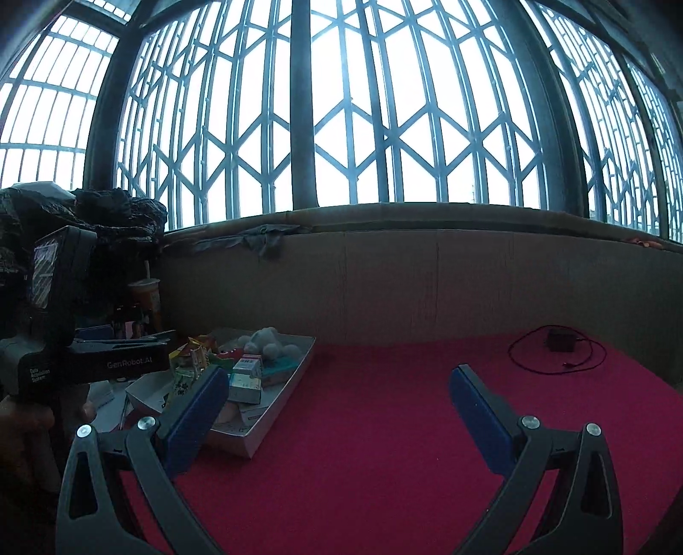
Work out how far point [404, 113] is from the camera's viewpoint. About 66.3 centimetres.
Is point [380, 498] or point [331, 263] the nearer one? Point [380, 498].
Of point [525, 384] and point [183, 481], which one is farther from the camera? Point [525, 384].
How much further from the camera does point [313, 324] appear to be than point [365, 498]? About 38.9 centimetres.
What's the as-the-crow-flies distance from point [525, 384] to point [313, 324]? About 45.6 centimetres.
